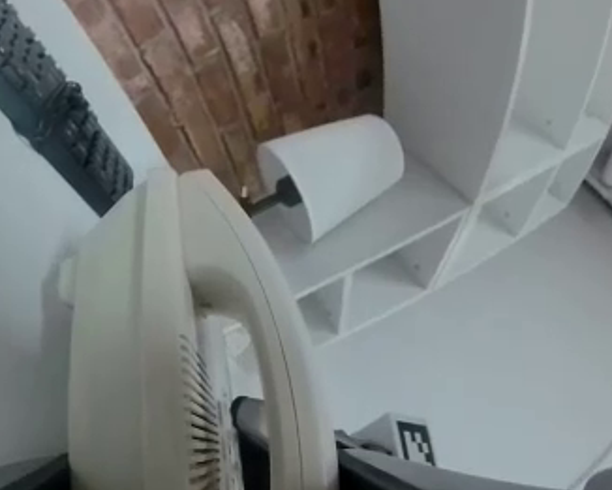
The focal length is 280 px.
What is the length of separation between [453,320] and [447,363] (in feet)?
0.52

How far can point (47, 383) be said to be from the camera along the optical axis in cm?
9.3

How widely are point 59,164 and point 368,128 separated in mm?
377

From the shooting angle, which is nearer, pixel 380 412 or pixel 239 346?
pixel 239 346

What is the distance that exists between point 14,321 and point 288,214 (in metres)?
0.42

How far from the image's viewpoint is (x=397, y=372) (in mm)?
931

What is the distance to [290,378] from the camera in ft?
0.21

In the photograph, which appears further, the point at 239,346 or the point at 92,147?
the point at 239,346

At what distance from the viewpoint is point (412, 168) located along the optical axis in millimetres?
576

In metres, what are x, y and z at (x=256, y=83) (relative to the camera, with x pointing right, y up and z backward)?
(-0.071, 0.288, -0.498)

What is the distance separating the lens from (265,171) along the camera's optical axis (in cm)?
45.1

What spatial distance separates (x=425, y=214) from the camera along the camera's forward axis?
503mm

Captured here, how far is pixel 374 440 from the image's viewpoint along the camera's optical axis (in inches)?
7.98

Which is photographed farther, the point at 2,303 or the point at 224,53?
the point at 224,53

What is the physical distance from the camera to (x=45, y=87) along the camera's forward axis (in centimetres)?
17.9

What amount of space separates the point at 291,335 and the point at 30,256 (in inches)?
6.63

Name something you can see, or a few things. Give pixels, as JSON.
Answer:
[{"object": "cream plastic handset", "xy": [188, 383]}]

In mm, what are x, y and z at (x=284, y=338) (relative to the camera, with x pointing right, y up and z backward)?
(-4, -23, -68)
